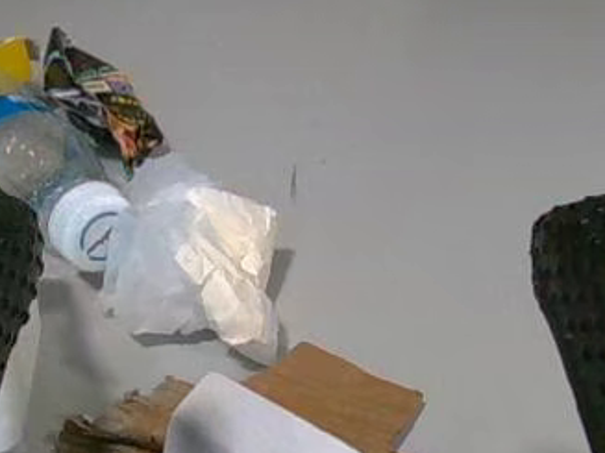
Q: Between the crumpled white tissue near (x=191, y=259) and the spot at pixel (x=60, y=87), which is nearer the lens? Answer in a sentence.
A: The crumpled white tissue near (x=191, y=259) is nearer.
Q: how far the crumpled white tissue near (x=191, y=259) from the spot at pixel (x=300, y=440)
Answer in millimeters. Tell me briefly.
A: Close to 78 mm.
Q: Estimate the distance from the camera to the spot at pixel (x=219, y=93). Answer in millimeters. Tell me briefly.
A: 414 mm from the camera.
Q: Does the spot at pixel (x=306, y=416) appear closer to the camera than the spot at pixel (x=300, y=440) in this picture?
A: No.
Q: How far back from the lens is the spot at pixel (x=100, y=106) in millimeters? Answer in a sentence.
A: Its depth is about 327 mm.
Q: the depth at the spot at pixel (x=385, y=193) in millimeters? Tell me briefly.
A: Somewhere near 315 mm.
